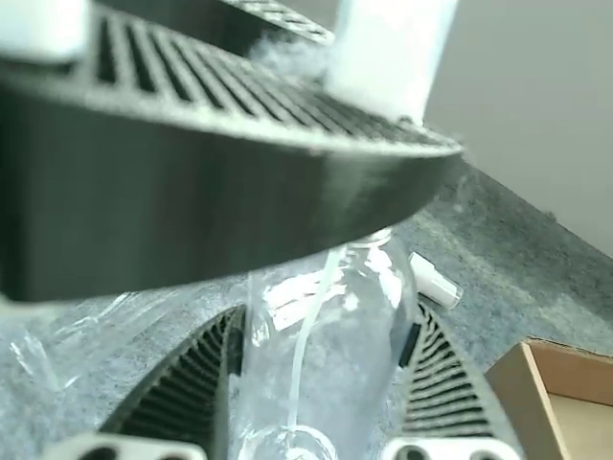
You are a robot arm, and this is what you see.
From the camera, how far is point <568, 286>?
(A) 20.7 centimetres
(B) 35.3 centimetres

B

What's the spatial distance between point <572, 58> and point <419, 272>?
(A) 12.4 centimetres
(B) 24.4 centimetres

B

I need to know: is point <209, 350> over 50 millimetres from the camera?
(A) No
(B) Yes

B

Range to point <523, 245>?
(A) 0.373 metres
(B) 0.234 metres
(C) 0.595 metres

A

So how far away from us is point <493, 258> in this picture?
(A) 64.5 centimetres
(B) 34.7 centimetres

B

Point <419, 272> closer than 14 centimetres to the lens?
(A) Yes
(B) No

B

